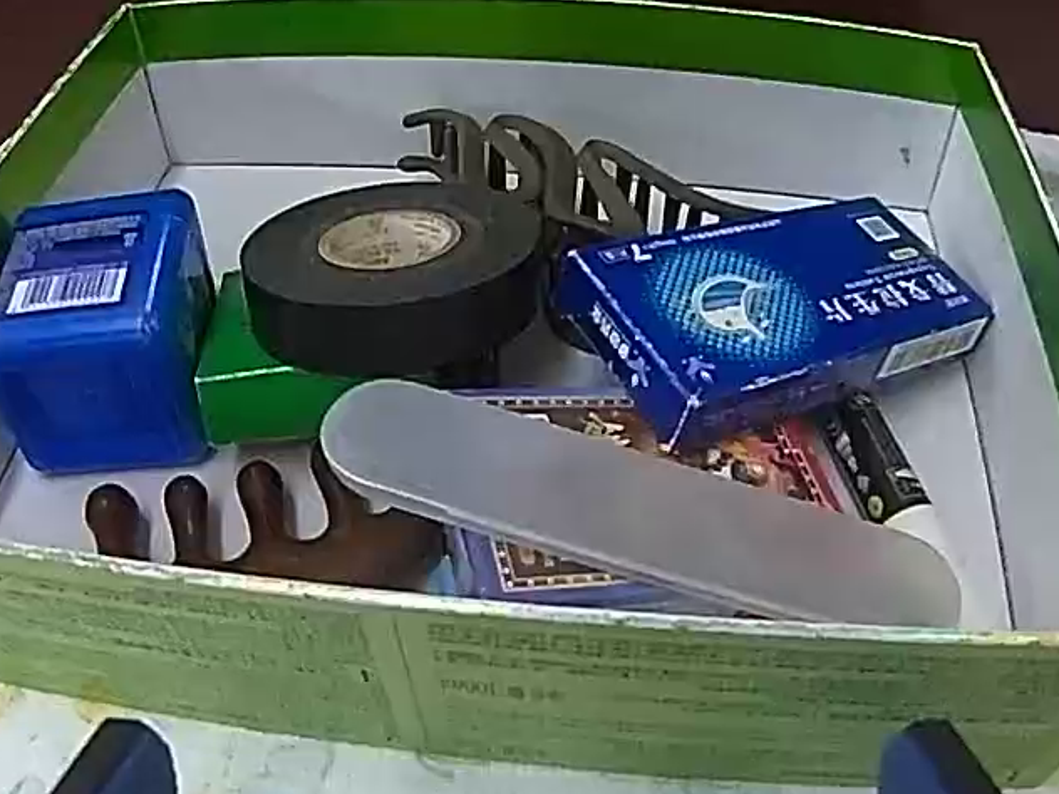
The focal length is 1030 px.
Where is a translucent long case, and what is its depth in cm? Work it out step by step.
Location: (637, 521)
Opposite edges: (325, 418), (959, 621)
Apparent size = sqrt((959 - 325)^2 + (621 - 418)^2) = 666 px
True size ≈ 13.7 cm
Distance from the camera = focal length * true size / apparent size = 1030 * 13.7 / 666 = 21.2 cm
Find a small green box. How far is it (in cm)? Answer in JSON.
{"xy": [252, 396], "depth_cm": 25.1}
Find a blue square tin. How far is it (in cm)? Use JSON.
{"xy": [92, 329], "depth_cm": 22.7}
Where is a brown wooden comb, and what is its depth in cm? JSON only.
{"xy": [268, 530], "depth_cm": 24.6}
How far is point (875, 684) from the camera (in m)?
0.169
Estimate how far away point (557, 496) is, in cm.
20.0
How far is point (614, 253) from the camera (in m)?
0.265
